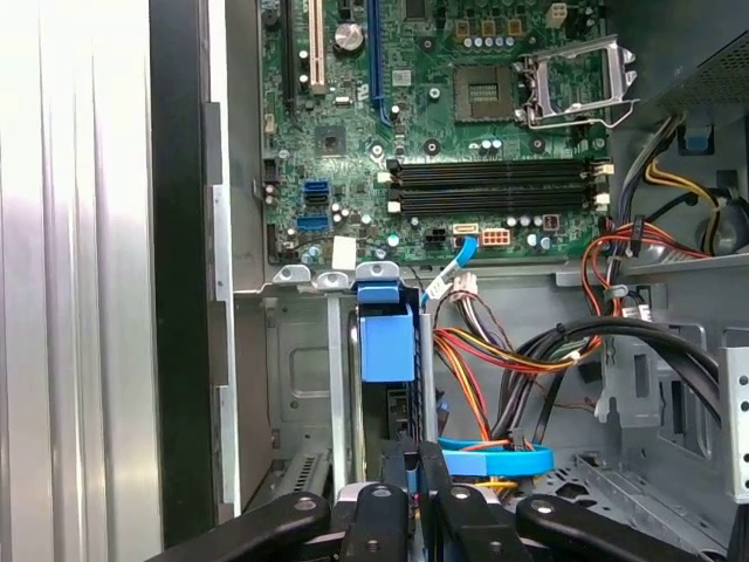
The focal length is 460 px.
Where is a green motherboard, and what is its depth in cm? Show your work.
Position in the image: (393, 128)
Opposite edges: (263, 132), (605, 132)
Size in pixels = 605 - 263 = 342 px
Real size ≈ 24.8 cm
Depth = focal length × real size / size in pixels = 460 × 24.8 / 342 = 33.4 cm
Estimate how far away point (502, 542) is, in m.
0.084
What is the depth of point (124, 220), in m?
0.354
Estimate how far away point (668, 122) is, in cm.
32.3
